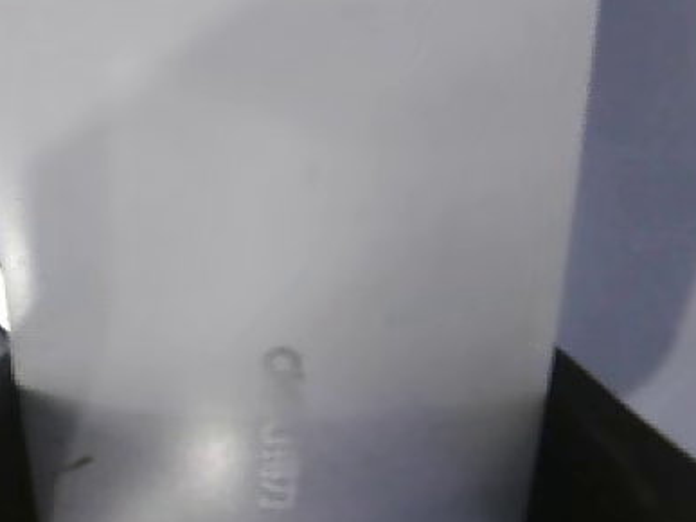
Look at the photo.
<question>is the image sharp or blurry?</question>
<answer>blurry, with some glare</answer>
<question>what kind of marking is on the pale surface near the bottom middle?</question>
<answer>faint sideways lettering</answer>
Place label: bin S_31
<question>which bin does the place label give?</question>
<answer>The place label gives bin S_31.</answer>
<question>Is the spot @ [285, 170] in excess of 7.2 in from the lens?</question>
<answer>no</answer>
<question>Based on this photo, what's the distance between pixel [319, 296] and pixel [348, 161]?</question>
<answer>0.6 in</answer>
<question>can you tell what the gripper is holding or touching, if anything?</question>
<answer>No, a pale, shiny surface fills most of the view, but I can't tell whether the gripper is holding or touching it.</answer>
